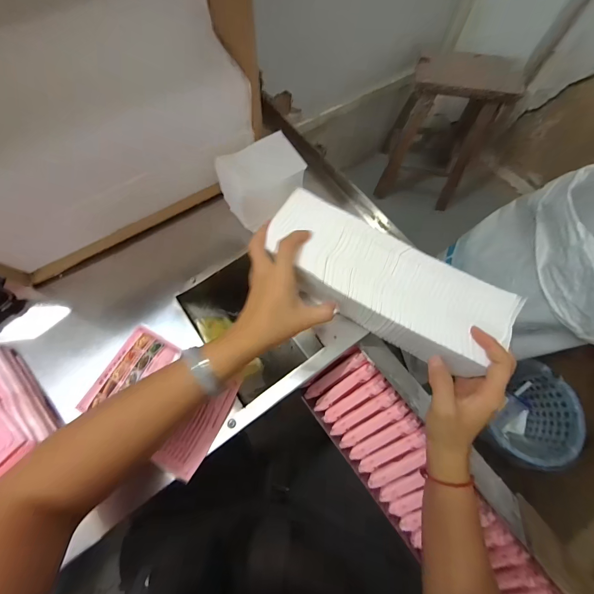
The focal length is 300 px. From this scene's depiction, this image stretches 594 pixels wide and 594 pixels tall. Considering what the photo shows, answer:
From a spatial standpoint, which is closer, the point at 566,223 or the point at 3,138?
the point at 3,138

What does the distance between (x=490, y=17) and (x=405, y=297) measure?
1.312 m

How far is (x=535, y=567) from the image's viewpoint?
1.107 ft

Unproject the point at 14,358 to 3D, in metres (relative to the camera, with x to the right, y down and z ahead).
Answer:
(-0.353, 0.076, 0.361)

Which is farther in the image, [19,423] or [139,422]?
[19,423]

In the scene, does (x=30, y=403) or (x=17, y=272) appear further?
(x=17, y=272)

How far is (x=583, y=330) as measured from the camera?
564 millimetres

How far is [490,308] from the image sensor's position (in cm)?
33.8

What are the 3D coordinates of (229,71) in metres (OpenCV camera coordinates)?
(-0.083, -0.278, 0.352)

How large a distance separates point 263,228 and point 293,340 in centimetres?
25.6

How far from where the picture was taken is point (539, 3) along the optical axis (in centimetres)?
94.1

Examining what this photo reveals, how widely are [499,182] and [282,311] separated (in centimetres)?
156.8

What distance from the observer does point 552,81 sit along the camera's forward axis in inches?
41.41

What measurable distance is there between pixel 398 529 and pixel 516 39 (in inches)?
58.92

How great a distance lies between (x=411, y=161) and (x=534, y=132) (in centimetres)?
46.0

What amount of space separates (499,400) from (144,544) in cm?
49.9

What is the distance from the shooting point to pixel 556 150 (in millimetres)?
1190

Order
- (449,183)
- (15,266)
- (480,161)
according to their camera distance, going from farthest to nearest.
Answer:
(480,161)
(449,183)
(15,266)

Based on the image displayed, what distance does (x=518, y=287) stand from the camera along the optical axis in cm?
65.6

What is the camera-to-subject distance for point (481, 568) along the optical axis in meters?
0.278

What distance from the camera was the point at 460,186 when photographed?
4.860ft

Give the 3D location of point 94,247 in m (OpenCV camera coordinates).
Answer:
(-0.293, -0.073, 0.416)

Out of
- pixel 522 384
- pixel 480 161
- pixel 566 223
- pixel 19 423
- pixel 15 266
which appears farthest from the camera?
pixel 480 161
